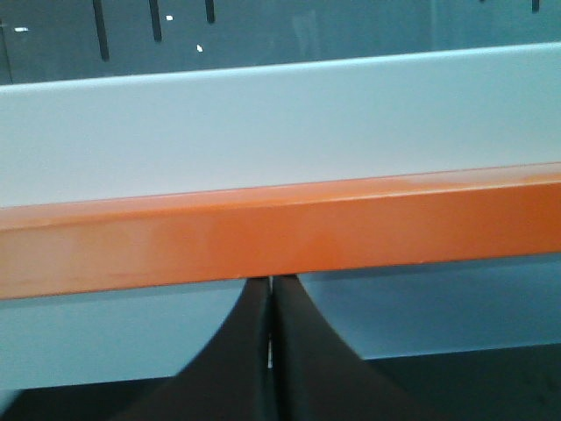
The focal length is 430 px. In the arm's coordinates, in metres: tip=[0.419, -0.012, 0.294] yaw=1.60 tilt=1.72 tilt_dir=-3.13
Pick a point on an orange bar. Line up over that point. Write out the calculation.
Orange bar: at (280, 230)
Where the gripper would land: (271, 299)
Error right in the picture: about 0.004 m
Error up in the picture: about -0.011 m, after correcting for the viewing angle (in raw pixels, the point is above the landing spot)
Picture right, in the arm's axes = (cos(yaw), sin(yaw)) = (cos(1.60), sin(1.60)) = (-0.029, 1.000)
Picture up, in the arm's axes = (-sin(yaw), cos(yaw)) = (-1.000, -0.029)
Move = error right * picture right + error up * picture up = 0.004 * (-0.029, 1.000) + (-0.011) * (-1.000, -0.029) = (0.011, 0.004) m
New position = tip + move = (0.419, -0.012) + (0.011, 0.004) = (0.430, -0.008) m
Distance to move = sqrt(0.011^2 + 0.004^2) = 0.012 m
Lined up to begin with (within 0.02 m)? 0.012 < 0.02, so yes
